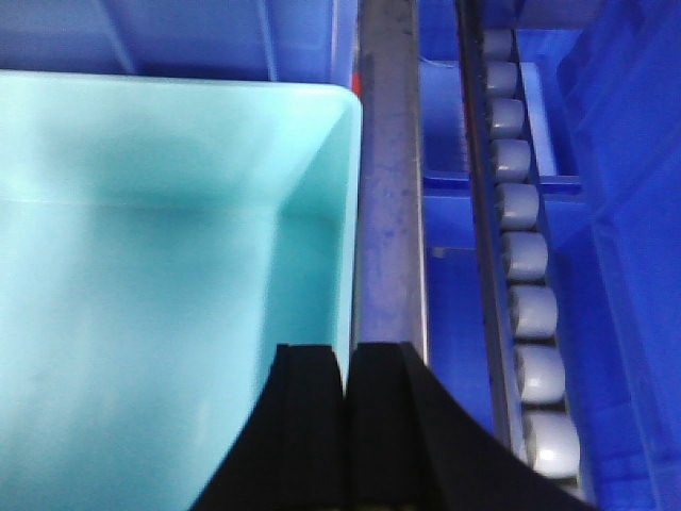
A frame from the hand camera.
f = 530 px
Question: closer one? the surface at (324, 490) / the surface at (575, 146)
Answer in a sentence.
Answer: Of the surface at (324, 490) and the surface at (575, 146), the shallower in depth is the surface at (324, 490).

Question: Where in the image can you see a steel rail?
Answer: (388, 213)

Question: At which pixel can you see a blue bin, and how far away, in millimetres?
Answer: (139, 267), 292 millimetres

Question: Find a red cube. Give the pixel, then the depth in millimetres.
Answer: I can't spot any red cube.

